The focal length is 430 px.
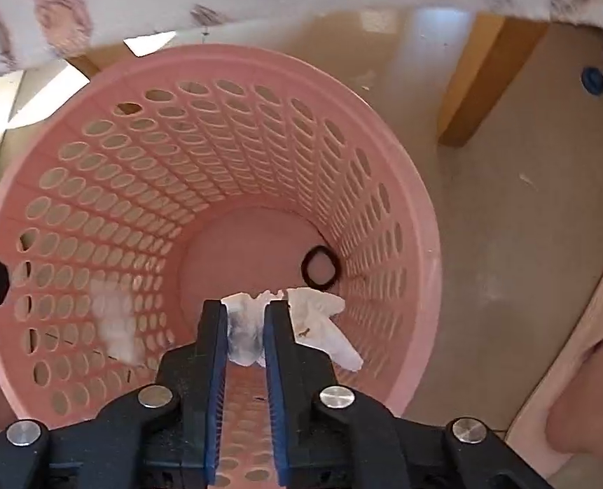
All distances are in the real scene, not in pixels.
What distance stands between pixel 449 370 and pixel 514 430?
0.096 m

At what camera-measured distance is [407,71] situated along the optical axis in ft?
1.326

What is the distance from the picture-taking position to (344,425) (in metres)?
0.073

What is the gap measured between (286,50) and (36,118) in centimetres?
31.8

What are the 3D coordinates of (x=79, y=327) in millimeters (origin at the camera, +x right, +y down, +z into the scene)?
(-151, 61, 266)

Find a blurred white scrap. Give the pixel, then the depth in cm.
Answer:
[117, 319], 31.0 cm

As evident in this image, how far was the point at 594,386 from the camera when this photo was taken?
0.987 ft

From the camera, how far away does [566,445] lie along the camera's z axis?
1.021ft

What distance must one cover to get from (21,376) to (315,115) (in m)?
0.218

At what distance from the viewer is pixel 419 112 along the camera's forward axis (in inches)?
15.67

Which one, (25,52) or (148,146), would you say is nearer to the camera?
(25,52)

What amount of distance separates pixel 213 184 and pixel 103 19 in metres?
0.263

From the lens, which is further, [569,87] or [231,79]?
[569,87]

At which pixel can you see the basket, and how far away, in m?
(258, 244), 0.397 m

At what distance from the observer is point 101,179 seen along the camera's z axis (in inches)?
10.30

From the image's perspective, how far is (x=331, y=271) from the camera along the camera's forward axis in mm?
391

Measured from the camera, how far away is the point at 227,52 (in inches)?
7.75

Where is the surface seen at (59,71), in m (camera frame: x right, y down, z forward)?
(-0.301, -0.215, 0.447)

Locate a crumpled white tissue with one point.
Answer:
[316, 319]

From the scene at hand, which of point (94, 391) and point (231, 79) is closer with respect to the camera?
point (231, 79)
